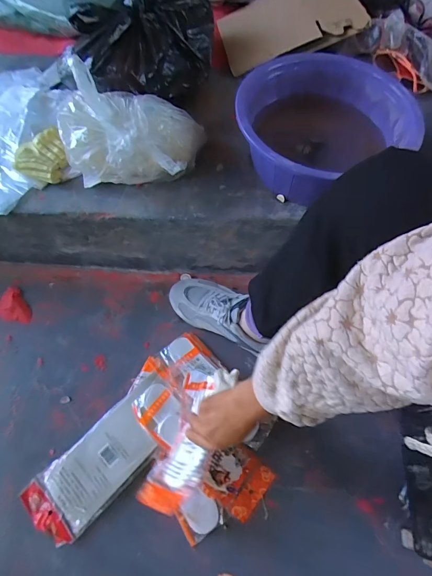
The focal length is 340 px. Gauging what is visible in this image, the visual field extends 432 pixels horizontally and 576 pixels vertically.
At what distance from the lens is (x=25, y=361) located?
62.2 centimetres

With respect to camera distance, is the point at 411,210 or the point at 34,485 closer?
the point at 34,485

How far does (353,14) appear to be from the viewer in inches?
25.79

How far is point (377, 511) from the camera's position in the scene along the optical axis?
53.4cm

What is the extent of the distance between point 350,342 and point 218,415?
0.264 m

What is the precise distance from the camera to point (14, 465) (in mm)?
555

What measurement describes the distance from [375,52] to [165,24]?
1.491ft

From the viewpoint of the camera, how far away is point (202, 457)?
0.500 meters

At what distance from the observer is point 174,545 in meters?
0.511

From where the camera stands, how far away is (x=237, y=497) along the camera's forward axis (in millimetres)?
534

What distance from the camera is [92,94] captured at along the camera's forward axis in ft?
1.580

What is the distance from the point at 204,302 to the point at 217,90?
42.5 cm

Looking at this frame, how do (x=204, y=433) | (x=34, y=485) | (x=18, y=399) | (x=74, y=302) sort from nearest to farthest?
1. (x=204, y=433)
2. (x=34, y=485)
3. (x=18, y=399)
4. (x=74, y=302)

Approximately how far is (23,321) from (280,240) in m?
0.516

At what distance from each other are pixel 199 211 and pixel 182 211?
28 millimetres

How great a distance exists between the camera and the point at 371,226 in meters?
0.683

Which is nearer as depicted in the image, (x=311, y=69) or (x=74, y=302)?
(x=311, y=69)

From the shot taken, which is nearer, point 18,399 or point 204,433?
point 204,433

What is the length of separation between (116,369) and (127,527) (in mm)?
246

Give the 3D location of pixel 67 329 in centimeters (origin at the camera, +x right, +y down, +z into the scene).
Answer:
(-28.4, 8.0, 64.6)

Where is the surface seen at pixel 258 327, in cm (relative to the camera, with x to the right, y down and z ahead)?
(6.7, 6.3, 53.3)

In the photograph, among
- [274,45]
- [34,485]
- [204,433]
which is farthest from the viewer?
[274,45]

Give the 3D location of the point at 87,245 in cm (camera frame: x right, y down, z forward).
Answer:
(-24.2, -8.0, 63.6)
